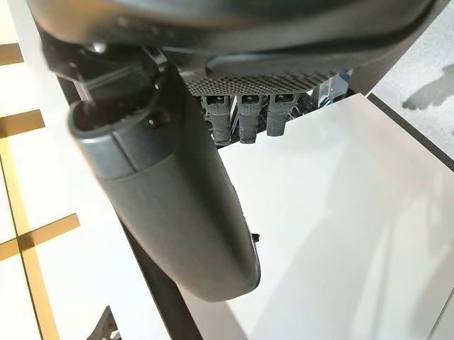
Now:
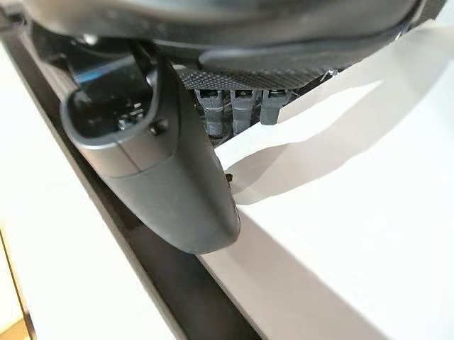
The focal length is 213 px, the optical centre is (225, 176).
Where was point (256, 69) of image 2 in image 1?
on the gripper
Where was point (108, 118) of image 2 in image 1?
on the gripper
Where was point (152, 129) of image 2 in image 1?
on the gripper
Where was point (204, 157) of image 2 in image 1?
on the gripper
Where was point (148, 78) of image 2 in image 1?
moved
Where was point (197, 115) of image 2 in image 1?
on the gripper
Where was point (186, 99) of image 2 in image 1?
on the gripper
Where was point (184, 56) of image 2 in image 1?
on the gripper
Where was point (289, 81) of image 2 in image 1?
on the gripper
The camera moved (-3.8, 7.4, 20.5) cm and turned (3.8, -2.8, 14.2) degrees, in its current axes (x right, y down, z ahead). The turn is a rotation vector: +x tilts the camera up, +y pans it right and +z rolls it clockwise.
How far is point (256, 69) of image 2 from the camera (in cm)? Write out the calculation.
In image 1: it moves with the camera, so can't triangulate
Estimated depth ≈ 6.0 cm
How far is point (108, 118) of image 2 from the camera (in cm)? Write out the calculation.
In image 1: it moves with the camera, so can't triangulate
Estimated depth ≈ 5.1 cm
